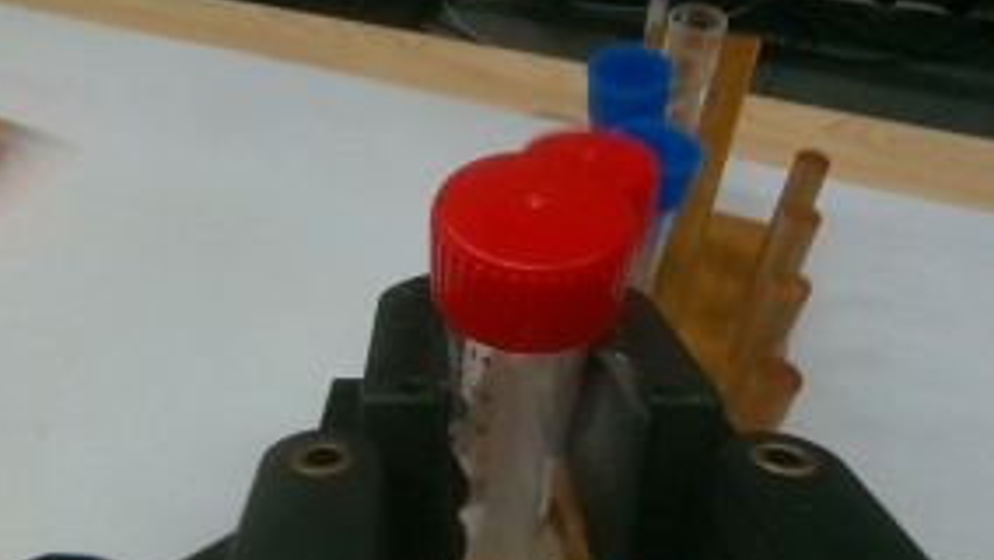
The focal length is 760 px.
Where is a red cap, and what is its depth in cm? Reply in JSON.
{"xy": [533, 229], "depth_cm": 7.9}
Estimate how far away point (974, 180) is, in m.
0.357
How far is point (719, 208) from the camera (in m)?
0.316
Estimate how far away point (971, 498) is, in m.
0.215
